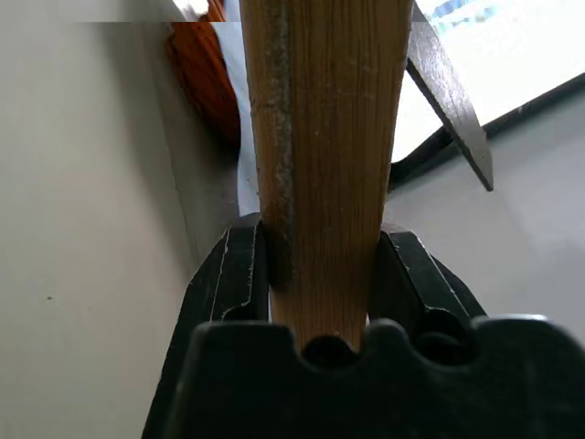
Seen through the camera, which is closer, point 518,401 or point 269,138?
point 518,401

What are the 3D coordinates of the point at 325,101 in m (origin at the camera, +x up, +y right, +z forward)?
(0.023, 0.007, 0.070)

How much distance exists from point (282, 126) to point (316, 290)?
0.142ft

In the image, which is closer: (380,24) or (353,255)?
(380,24)

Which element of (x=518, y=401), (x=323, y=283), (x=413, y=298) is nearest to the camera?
(x=518, y=401)

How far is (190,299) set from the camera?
0.068m

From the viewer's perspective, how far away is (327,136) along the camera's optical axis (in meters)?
0.073

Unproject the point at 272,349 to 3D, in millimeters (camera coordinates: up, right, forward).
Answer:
(-20, -2, 56)

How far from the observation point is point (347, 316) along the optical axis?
10.1 centimetres

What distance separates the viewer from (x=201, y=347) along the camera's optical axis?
5.6cm

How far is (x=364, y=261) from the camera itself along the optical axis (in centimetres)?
8.9

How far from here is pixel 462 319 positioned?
0.063 m

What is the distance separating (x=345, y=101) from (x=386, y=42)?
0.042ft

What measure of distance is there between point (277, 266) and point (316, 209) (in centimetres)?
2.0

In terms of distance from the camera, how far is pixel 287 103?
0.228ft

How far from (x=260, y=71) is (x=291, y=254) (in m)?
0.041

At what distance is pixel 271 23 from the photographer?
6.5 cm

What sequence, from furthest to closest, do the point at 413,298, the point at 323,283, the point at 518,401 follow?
the point at 323,283
the point at 413,298
the point at 518,401

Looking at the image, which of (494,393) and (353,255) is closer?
(494,393)

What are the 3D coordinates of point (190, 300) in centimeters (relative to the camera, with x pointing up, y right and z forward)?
(-1.5, -1.8, 6.8)

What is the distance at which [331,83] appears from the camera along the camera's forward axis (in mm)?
69
